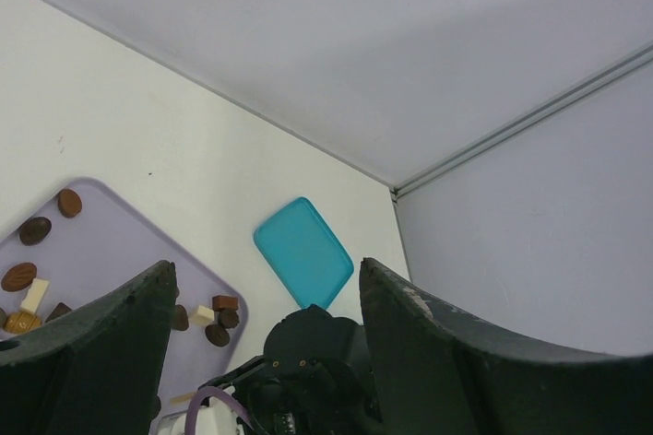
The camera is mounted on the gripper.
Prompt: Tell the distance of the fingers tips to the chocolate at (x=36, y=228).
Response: 0.386 m

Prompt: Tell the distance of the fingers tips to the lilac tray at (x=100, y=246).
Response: 0.403 m

